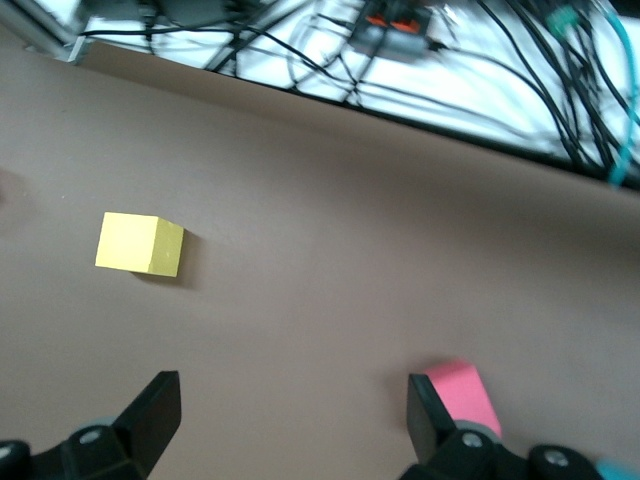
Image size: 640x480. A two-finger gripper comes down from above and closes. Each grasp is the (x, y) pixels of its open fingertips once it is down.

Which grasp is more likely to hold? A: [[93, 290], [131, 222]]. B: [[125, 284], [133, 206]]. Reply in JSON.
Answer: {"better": "B", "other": "finger_hits_object"}

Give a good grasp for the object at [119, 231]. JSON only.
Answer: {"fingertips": [[126, 279], [164, 211]]}

